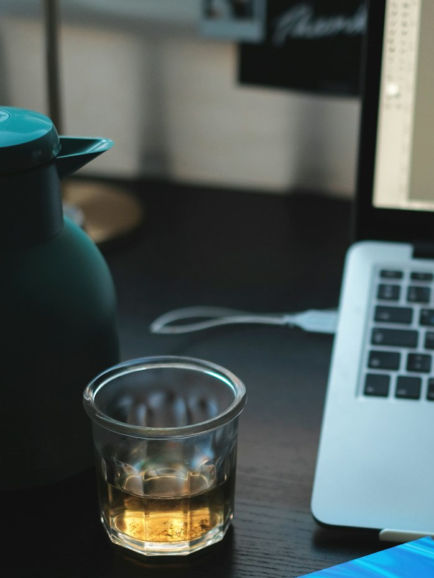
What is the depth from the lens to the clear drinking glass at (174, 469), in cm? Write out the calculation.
Edge pixels: (164, 356), (164, 556)
Physical size across the line of sight ≈ 11.9 cm
Size in pixels = 556 - 356 = 200 px
Focal length ≈ 930 px
Distance = focal length * physical size / size in pixels = 930 * 11.9 / 200 = 55.3 cm
